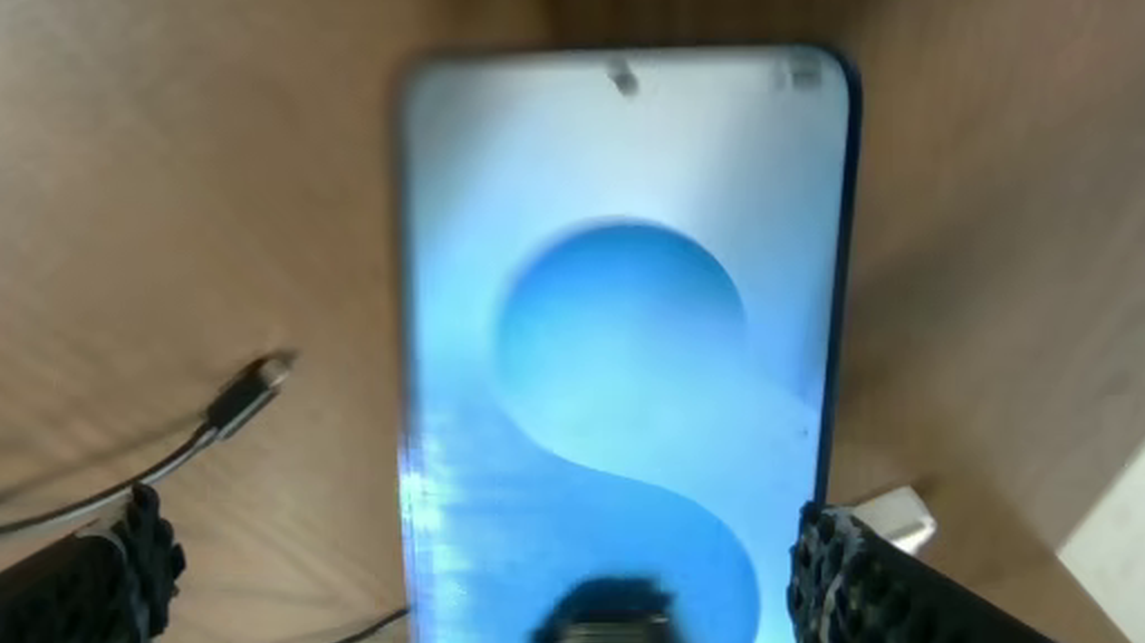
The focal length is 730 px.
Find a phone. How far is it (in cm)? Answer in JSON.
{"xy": [628, 175], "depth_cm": 11.0}
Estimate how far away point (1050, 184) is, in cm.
26.7
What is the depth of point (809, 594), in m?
0.10
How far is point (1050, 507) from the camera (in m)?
0.63
